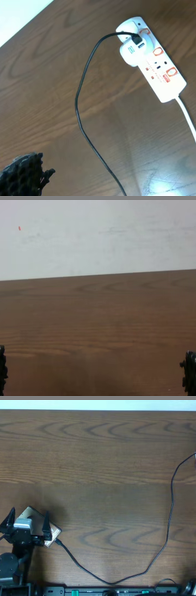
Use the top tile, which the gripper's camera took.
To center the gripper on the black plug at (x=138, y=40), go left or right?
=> right
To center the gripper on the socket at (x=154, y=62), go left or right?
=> right
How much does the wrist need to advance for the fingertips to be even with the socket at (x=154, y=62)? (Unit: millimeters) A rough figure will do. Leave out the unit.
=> 305
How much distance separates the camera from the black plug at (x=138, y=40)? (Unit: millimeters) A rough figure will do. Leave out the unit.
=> 358
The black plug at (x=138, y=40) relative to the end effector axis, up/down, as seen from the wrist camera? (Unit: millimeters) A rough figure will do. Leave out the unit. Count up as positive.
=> 28
